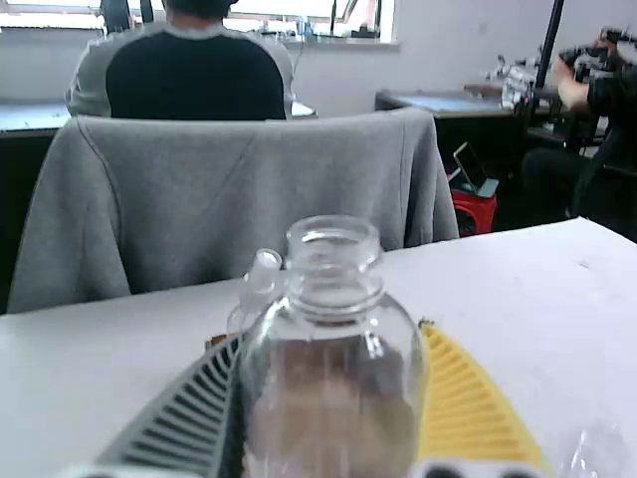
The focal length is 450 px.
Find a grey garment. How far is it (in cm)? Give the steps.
Pixel: (144, 206)
Opposite edges: (28, 217), (439, 155)
Apparent span = √((439 − 28)² + (217 − 155)²) = 416 px
Real span ≈ 52.8 cm
Distance = focal length × real span ÷ apparent span = 450 × 52.8 ÷ 416 = 57.1 cm
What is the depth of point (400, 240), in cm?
67.8
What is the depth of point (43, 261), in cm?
52.4
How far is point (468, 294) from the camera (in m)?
0.557
